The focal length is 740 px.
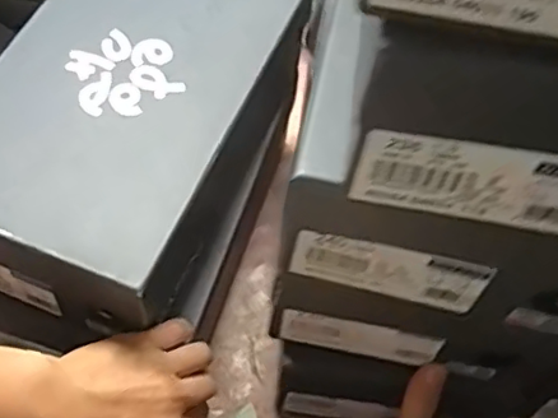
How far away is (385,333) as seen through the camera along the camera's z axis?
47.8cm

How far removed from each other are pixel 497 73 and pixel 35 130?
0.308 m

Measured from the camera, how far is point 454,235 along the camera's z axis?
1.196ft

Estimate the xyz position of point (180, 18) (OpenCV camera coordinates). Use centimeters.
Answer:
(-7.4, -13.9, 54.1)

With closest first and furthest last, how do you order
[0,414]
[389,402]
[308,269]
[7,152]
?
[0,414]
[308,269]
[7,152]
[389,402]

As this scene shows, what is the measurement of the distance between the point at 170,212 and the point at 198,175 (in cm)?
3.4

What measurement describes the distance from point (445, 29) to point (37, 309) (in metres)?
0.342

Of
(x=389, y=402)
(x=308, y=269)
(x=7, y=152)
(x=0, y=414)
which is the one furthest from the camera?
(x=389, y=402)

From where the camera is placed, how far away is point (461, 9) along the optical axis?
0.880 ft

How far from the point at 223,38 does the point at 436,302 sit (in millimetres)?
241

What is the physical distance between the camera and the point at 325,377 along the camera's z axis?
0.519m

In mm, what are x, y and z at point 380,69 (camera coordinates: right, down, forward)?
(37, -53, 289)

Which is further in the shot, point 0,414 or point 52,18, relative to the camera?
point 52,18

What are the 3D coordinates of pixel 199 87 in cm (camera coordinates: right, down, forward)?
(-5.6, -8.3, 50.7)

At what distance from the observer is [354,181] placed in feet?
1.098

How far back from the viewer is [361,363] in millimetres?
510

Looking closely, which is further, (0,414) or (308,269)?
(308,269)

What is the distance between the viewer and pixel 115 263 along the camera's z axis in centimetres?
42.6

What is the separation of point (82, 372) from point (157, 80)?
8.12 inches

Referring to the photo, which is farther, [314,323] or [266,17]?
[266,17]

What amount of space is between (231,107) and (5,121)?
0.496ft

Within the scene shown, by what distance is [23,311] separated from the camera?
1.676 feet

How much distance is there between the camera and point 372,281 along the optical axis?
0.420 meters
